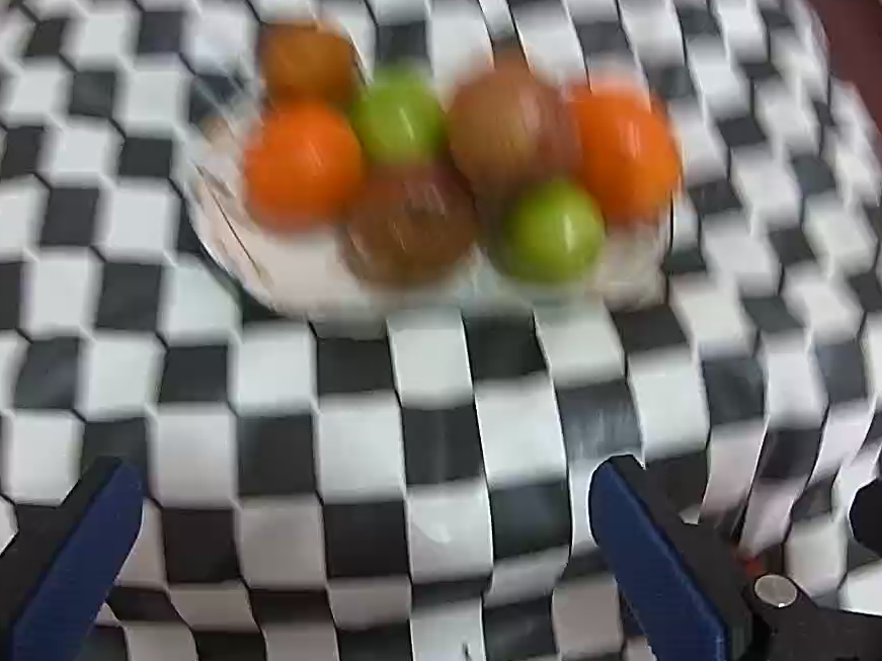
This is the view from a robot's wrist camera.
Prompt: If the arm slides the bright orange at (304, 158) to the right in the image, does that move it away from or toward the green apple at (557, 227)?
Response: toward

Prompt: Which should a helper touch first if told to work through the objects from left to right in this photo, the green apple or the bright orange at (304, 158)?
Response: the bright orange

